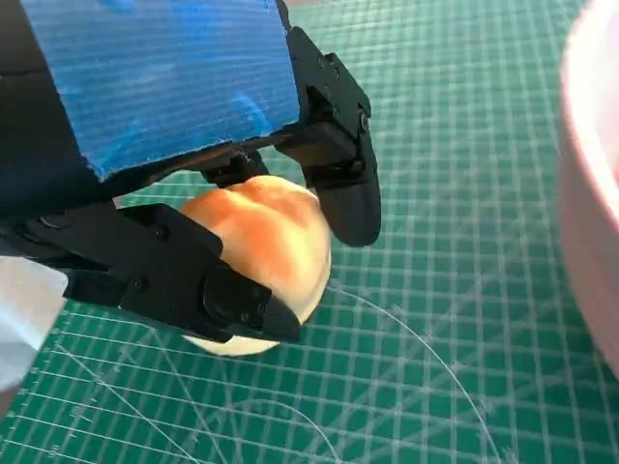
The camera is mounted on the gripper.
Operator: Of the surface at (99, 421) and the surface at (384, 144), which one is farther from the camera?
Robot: the surface at (384, 144)
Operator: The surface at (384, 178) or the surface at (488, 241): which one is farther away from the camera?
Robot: the surface at (384, 178)
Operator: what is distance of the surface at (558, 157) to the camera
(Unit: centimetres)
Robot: about 18.7 cm
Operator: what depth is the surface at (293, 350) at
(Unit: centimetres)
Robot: about 16.2 cm
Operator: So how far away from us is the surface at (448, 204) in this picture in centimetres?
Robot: about 18.6 cm
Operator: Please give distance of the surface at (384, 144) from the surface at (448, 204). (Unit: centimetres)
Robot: about 5.4 cm
